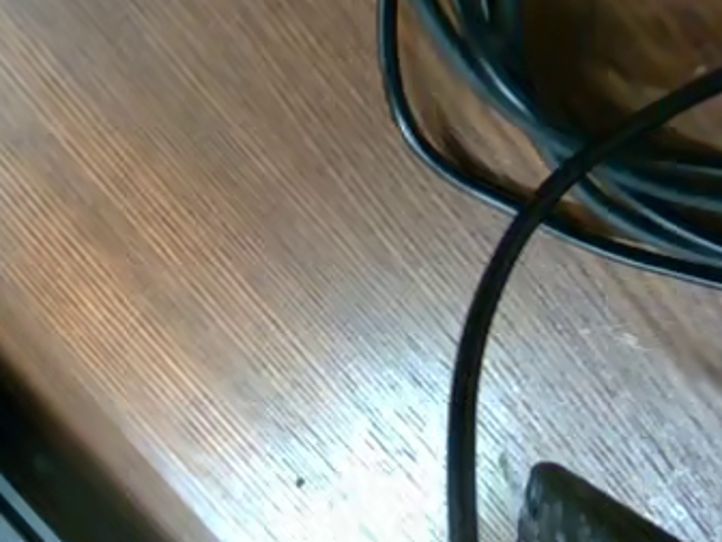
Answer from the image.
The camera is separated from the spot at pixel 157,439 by 7.2 in.
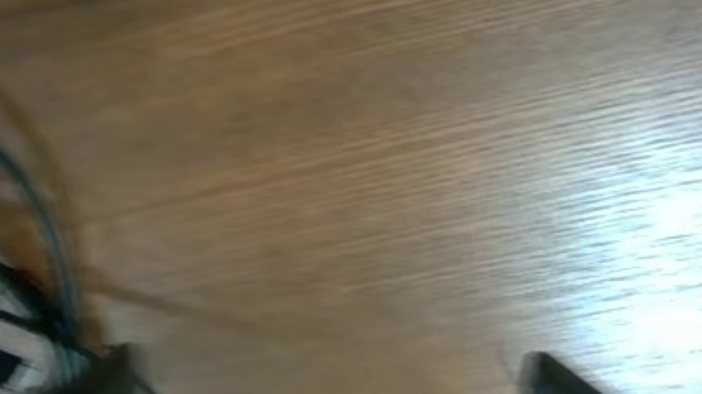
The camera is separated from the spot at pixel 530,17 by 7.0 in.
